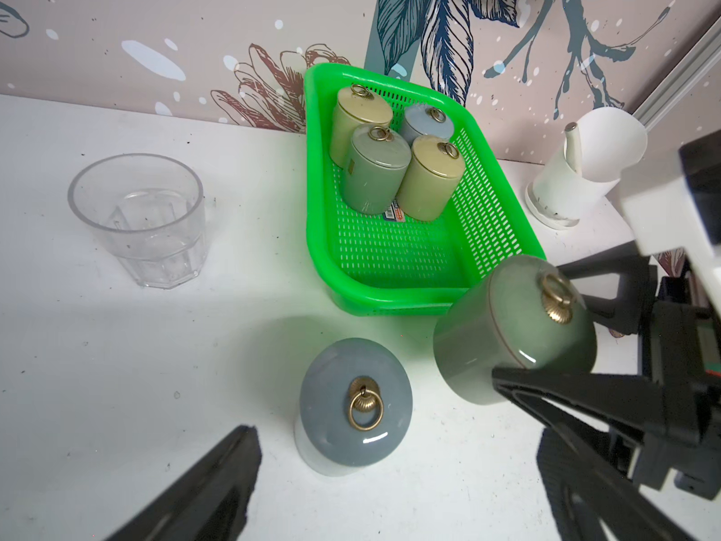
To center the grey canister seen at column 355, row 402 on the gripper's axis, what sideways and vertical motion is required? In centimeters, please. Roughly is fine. 3 centimeters left / 7 centimeters down.
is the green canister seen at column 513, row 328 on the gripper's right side Yes.
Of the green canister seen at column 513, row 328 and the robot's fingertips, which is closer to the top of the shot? The green canister seen at column 513, row 328.
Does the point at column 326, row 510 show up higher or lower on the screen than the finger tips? Lower.
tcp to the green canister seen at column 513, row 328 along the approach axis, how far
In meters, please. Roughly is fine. 0.08 meters.
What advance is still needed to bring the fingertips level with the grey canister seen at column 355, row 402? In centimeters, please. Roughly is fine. 7 centimeters.
